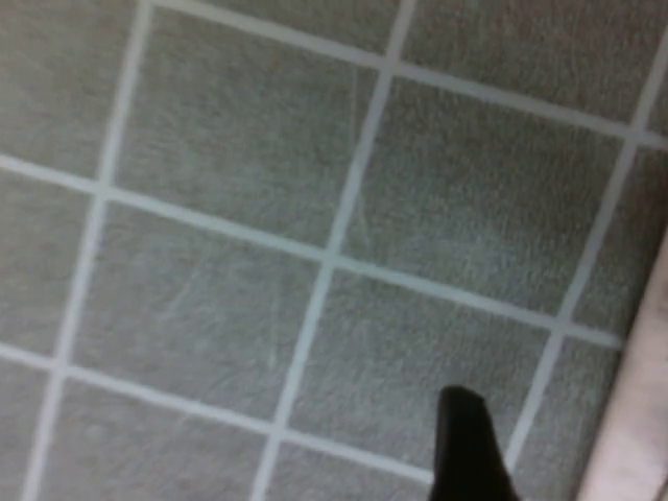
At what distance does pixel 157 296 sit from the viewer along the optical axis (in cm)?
13.6

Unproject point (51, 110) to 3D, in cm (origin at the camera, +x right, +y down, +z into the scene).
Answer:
(-5.8, -3.3, 13.2)

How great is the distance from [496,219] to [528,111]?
2.2cm

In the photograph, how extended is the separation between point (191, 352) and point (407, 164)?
61 mm

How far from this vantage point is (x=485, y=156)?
0.411ft

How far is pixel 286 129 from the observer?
0.129 meters

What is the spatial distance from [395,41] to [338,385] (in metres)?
0.072

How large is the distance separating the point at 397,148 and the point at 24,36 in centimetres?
8.0

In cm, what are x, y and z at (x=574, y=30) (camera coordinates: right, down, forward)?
(4.7, -4.5, 12.1)

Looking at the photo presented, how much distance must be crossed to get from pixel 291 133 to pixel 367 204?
0.021 meters

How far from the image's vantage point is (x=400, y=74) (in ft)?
0.409

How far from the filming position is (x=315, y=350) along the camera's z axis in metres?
0.134

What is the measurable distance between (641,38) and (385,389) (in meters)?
0.086

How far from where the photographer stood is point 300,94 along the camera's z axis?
128 millimetres

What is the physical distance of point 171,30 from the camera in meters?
0.128

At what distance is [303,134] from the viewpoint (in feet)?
0.422

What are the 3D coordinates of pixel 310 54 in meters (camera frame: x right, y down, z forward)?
(-0.004, -0.043, 0.127)

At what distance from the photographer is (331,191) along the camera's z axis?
129 mm
